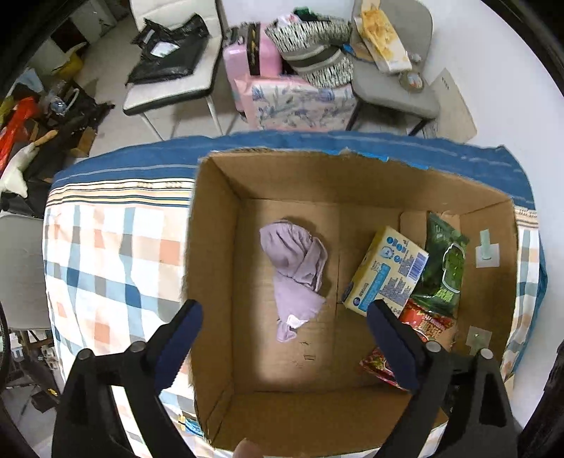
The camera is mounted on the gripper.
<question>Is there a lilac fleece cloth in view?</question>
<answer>Yes.</answer>
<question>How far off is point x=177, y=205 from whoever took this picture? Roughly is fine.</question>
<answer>243 mm.</answer>
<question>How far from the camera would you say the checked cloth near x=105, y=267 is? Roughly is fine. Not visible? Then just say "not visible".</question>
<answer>232 mm.</answer>
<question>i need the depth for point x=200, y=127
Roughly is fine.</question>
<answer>1001 mm.</answer>
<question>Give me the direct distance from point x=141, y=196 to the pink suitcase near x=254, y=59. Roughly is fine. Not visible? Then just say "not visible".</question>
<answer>713 mm.</answer>
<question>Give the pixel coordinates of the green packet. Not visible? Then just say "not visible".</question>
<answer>x=444, y=267</answer>
